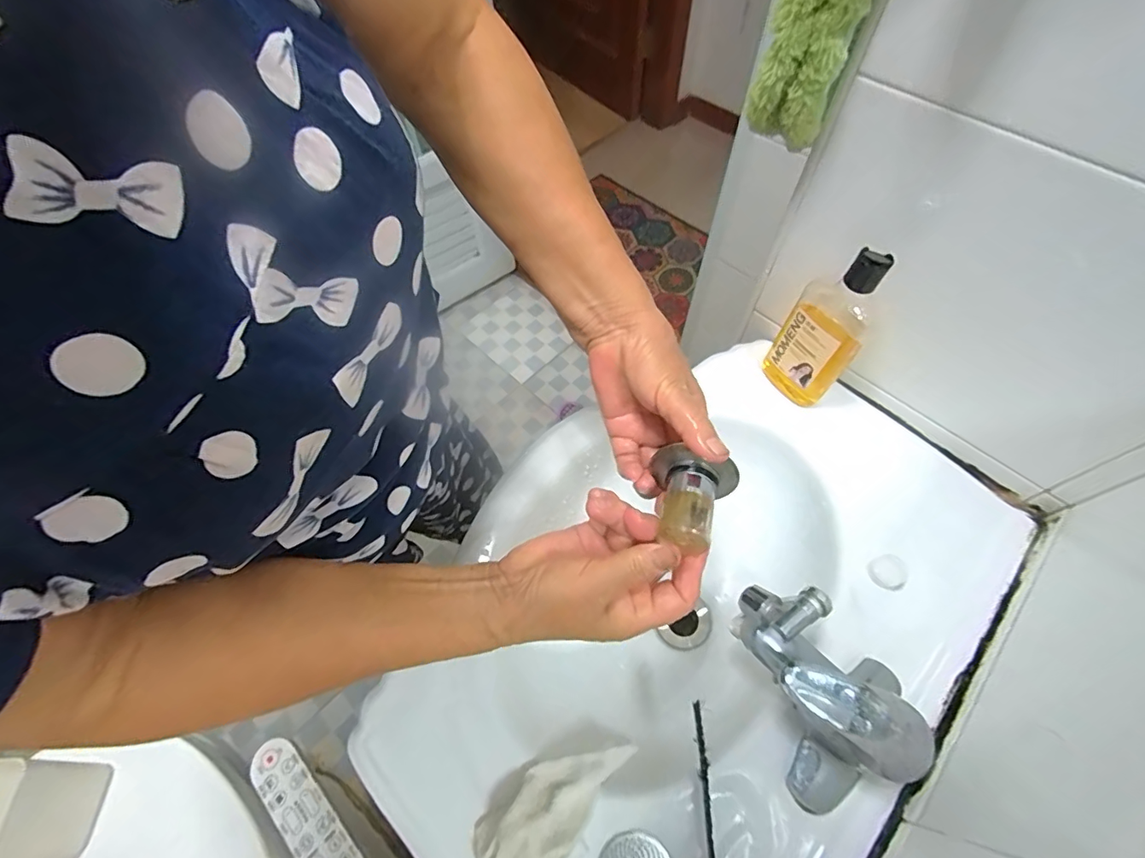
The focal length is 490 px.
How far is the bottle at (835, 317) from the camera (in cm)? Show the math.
Endpoints: (875, 250), (787, 398)
Actual span ≈ 16.7 cm
Apparent span = √((875 - 787)² + (398 - 250)²) = 172 px
Distance from the camera = focal length × actual span / apparent span = 490 × 16.7 / 172 = 47.6 cm
